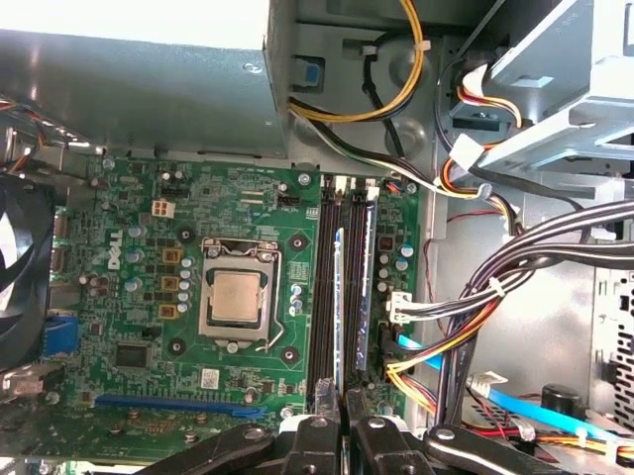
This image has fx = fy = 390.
**With x counting up from the image's left edge, would assigning the black fan's x to the CPU socket by mistake give an x that is too large or too small? Return JSON.**
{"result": "too small"}

**Seen from the camera, is the motion right or left when the hand shifts sideways from where the CPU socket is to where the black fan is? Return JSON.**
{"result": "left"}

